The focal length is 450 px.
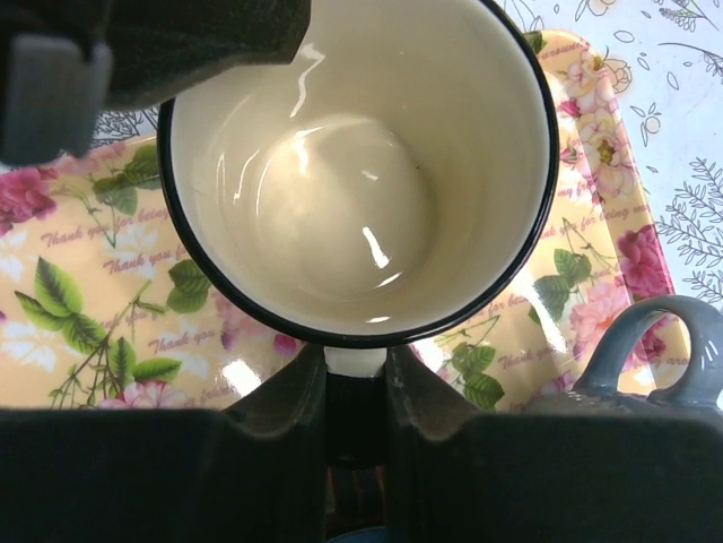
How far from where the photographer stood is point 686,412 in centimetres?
12.0

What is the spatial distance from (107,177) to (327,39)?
0.108 metres

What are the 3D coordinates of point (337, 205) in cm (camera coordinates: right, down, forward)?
(-0.8, -2.3, 14.2)

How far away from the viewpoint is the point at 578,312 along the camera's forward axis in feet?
0.633

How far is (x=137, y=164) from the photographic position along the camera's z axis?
0.170 m

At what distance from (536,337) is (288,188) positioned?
4.82 inches

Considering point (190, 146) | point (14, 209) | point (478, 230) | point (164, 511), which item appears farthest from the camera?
point (14, 209)

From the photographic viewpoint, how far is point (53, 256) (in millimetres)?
172

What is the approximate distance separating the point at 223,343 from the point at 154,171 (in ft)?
0.241

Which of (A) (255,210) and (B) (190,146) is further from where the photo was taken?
(A) (255,210)

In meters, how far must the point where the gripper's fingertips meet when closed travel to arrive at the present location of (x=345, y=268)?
0.023

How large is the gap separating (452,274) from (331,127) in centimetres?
6.1

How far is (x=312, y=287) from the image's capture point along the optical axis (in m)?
0.141

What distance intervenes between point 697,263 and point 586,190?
65mm

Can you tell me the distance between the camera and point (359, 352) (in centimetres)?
10.9

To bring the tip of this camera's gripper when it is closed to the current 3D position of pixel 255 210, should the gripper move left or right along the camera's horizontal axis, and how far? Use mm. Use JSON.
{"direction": "left", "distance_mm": 31}

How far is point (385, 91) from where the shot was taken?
5.12 inches

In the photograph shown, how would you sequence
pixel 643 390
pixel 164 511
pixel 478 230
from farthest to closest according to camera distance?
pixel 643 390 → pixel 478 230 → pixel 164 511

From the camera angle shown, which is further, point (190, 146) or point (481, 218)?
point (481, 218)

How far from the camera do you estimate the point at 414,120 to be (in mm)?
135

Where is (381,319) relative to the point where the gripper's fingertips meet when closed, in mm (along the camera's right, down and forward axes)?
(6, -8, -39)

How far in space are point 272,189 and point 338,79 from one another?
0.124 feet

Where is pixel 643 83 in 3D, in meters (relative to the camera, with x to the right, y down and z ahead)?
(0.130, -0.089, 0.203)

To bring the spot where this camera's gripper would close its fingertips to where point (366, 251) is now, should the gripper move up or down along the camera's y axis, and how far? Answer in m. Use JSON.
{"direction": "up", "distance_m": 0.027}

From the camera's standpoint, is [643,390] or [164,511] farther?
[643,390]

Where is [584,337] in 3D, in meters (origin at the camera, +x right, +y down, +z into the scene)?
(0.097, 0.027, 0.193)

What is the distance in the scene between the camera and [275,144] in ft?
0.446
